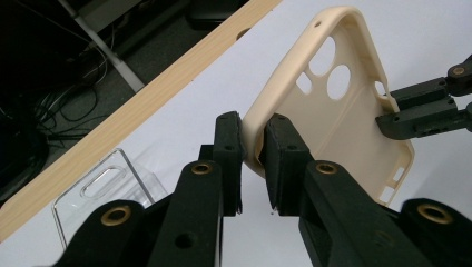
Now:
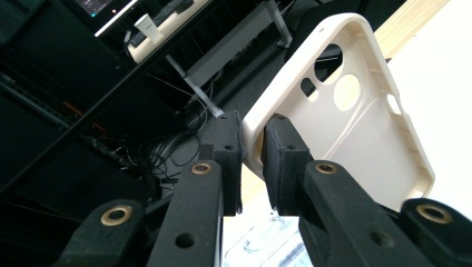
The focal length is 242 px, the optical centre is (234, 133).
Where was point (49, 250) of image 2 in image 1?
out of view
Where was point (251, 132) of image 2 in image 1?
moved
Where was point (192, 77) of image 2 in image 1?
[85, 18]
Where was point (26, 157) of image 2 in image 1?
out of view
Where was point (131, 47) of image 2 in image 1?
out of view
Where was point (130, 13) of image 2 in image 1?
out of view
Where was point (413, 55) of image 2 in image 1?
[267, 27]
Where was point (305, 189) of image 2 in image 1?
on the gripper
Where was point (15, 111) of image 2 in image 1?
out of view
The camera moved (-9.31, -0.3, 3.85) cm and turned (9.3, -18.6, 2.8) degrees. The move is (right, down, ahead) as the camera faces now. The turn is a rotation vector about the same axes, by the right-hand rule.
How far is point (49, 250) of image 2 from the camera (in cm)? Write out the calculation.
Match in image 1: out of view, so can't triangulate
Depth by eye ≈ 100.0 cm
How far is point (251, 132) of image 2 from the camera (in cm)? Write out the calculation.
Match in image 1: it moved, so can't triangulate
Depth by eye ≈ 10.9 cm
